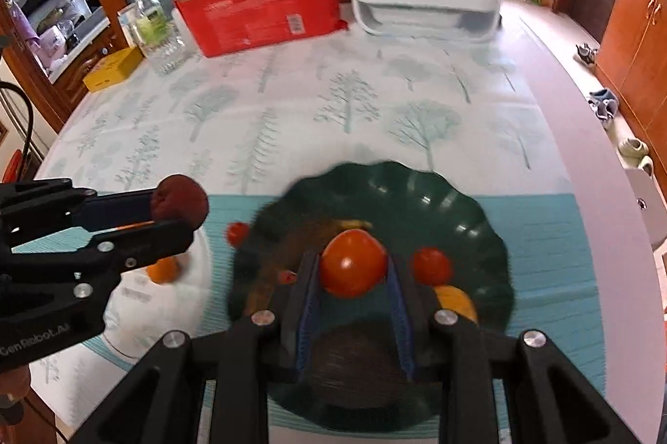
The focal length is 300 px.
Ignoring horizontal offset, is the yellow box located at (113, 68) down or up from the red tomato located at (352, 266) in the frame?
(a) up
(b) down
a
Which horizontal direction in the frame leads the red tomato located at (352, 266) to the yellow box located at (113, 68)?
(a) left
(b) right
a
Relative to the yellow box located at (113, 68), tell me if the yellow fruit located at (453, 299) is right or left in the image.
(a) right
(b) left
a
